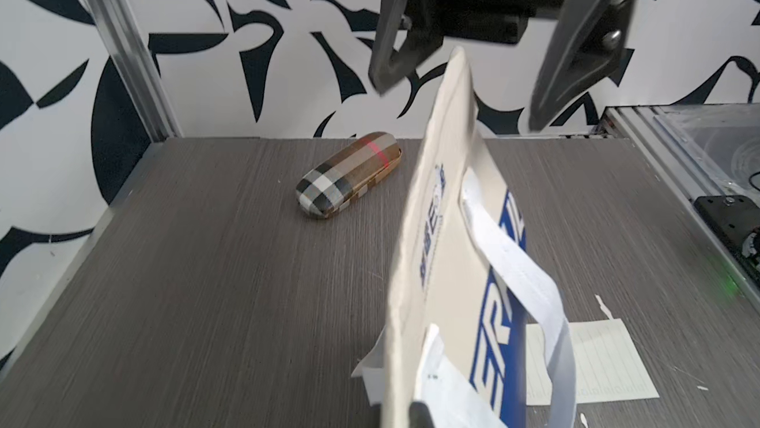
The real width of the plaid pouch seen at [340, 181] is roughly six centimetres.
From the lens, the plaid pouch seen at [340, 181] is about forty-six centimetres away.
